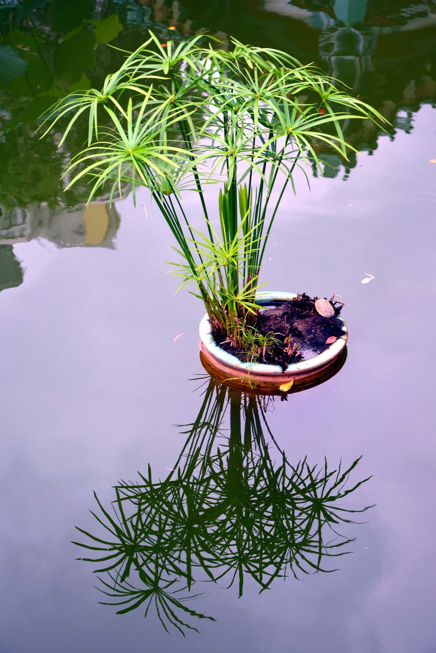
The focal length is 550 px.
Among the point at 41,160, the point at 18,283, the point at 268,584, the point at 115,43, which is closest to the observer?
the point at 268,584

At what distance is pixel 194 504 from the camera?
5.94 ft

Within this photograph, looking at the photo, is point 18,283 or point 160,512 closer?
point 160,512

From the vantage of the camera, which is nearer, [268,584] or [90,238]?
[268,584]

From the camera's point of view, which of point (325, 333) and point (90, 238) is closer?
point (325, 333)

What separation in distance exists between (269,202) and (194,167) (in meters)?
1.21

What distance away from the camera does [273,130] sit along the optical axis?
1.74m

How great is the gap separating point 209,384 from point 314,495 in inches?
24.1

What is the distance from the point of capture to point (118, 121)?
1492mm

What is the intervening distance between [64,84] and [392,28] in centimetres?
272

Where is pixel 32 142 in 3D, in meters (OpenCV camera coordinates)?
(-1.25, -1.25, 3.75)

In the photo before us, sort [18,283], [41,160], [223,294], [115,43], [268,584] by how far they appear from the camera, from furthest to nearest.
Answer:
[115,43], [41,160], [18,283], [223,294], [268,584]

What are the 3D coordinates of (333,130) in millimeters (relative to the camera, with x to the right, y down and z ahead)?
(753, -1286, 3621)

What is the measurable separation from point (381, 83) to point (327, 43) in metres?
0.84

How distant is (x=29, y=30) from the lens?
16.9 feet

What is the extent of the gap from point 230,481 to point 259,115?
1.25 m

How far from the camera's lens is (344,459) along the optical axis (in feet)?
6.18

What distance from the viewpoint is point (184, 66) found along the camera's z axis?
4.52 m

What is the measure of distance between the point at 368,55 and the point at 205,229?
2399 mm

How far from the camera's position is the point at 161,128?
173cm

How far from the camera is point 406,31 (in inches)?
178

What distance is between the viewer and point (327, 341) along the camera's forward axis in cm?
215

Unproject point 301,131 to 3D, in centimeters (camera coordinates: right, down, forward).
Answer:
(26, -61, 173)
